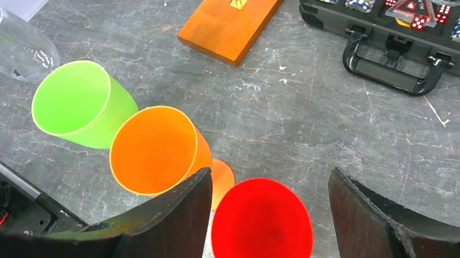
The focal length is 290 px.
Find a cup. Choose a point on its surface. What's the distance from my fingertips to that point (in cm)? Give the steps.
Where the fingertips would meet: at (270, 173), depth ≈ 15.0 cm
Cup: at (83, 106), depth ≈ 32.7 cm
Ahead = object depth − fingertip depth = 32.7 − 15.0 = 17.7 cm
Right of the fingertips ≈ -21.6 cm
Down from the fingertips ≈ -5.6 cm
Straight-line distance = √(ahead² + right² + down²) = √(17.7² + (-21.6)² + (-5.6)²) = 28.5 cm
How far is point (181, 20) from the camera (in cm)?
51.9
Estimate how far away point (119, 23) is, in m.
0.532
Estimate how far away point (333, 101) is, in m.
0.435
